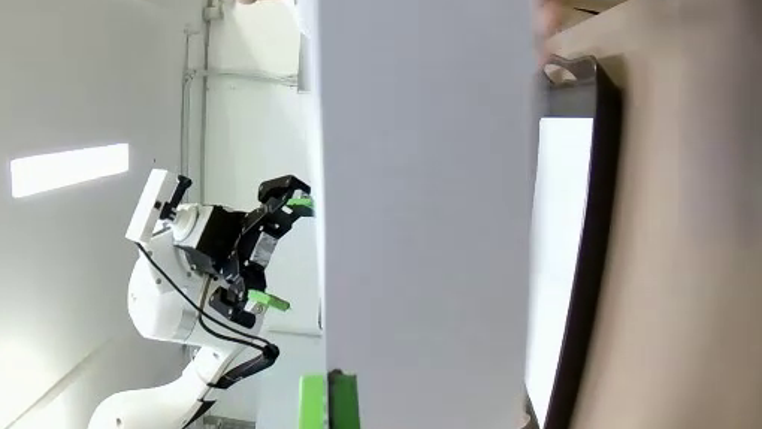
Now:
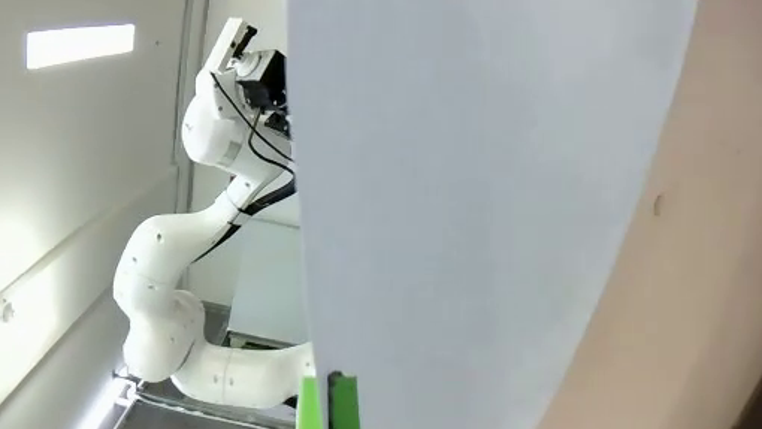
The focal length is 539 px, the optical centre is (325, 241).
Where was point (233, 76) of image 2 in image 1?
[169, 240]
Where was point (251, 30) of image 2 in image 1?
[184, 182]
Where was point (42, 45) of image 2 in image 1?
[27, 172]
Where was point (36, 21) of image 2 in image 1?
[18, 148]
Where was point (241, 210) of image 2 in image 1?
[211, 384]
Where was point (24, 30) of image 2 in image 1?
[6, 159]
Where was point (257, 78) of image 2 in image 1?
[194, 244]
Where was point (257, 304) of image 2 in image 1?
[282, 418]
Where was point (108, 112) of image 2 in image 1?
[107, 236]
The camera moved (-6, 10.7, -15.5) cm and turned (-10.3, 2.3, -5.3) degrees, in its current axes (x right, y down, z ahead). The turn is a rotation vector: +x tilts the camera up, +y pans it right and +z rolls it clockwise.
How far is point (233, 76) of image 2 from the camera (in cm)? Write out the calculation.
Same point in image 1: (169, 240)
Lens distortion: small
With the camera's turn undone = (169, 240) rotated by (10.3, -2.3, 5.3) degrees = (147, 125)
Shift in x = 147 - 233 = -86 px
Pixels from centre = 147 - 325 = -178 px
Depth = (focal length · move right - pixels from centre · move ahead) / shift = (539 · (-6) - (-178) · (-15.5)) / (-86) = (-3234 - 2759) / (-86) = -5993 / (-86) = 69.7 cm
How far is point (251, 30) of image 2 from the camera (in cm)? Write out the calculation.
Same point in image 1: (184, 182)
Lens distortion: too large to triangulate
Depth ≈ 66.9 cm
